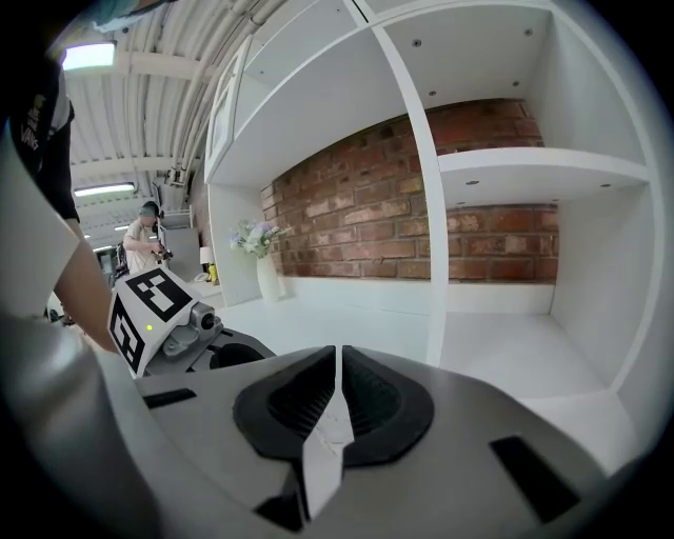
Taking the surface at (214, 319) as the reference, how far behind it is the surface at (309, 338) in depth?
(A) 32.0 cm
(B) 18.9 cm
B
What's the camera depth reading for the surface at (376, 227)?
(A) 47.3 cm
(B) 97.3 cm
(C) 67.8 cm
(D) 139.5 cm
A
Let me know the depth of the surface at (433, 203).
(A) 12.0 cm
(B) 22.2 cm
A
How far back from the surface at (201, 308) is the surface at (352, 319) along the optical axis?
(A) 26.8 cm
(B) 46.2 cm
A
depth of the surface at (282, 252)
(A) 150.8 cm
(B) 77.3 cm
B
What's the 3D distance the surface at (352, 319) to the surface at (282, 252)?
(A) 26.7 cm
(B) 107.8 cm
(C) 53.6 cm
C
